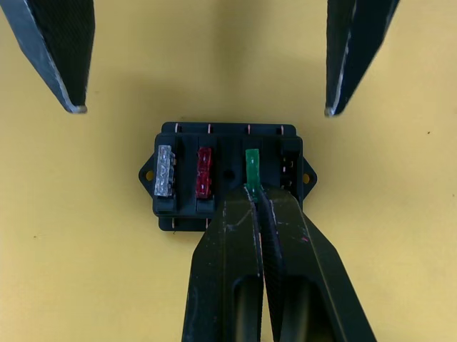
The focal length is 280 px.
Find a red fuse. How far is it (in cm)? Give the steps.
Pixel: (203, 173)
Edges: (203, 199), (205, 147)
Span in pixels = √((205 - 203)² + (199 - 147)²) = 52 px
Actual span ≈ 2.2 cm
Distance from the camera = focal length · actual span / span in pixels = 280 · 2.2 / 52 = 11.8 cm
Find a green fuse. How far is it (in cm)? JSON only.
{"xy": [253, 165], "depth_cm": 11.0}
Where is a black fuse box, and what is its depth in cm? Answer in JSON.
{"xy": [217, 187], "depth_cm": 12.0}
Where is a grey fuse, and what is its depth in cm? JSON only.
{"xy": [164, 172], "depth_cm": 11.5}
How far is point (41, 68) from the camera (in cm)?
7.3
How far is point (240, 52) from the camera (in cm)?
14.5
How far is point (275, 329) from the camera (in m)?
0.065
